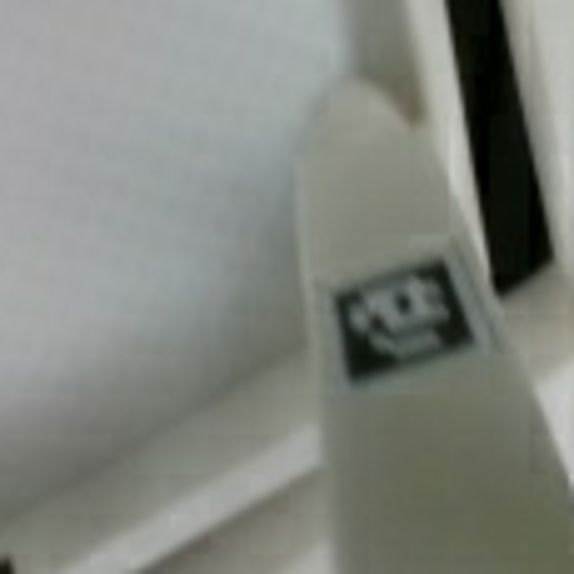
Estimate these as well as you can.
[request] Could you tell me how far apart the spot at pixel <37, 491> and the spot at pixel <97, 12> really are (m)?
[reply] 0.079 m
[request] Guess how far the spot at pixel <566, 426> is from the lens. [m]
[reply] 0.192 m
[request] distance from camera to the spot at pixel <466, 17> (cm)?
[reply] 19.6 cm
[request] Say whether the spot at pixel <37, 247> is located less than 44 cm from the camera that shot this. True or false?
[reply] true
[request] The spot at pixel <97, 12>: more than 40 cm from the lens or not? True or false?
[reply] false
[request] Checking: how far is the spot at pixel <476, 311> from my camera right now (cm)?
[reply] 12.9 cm
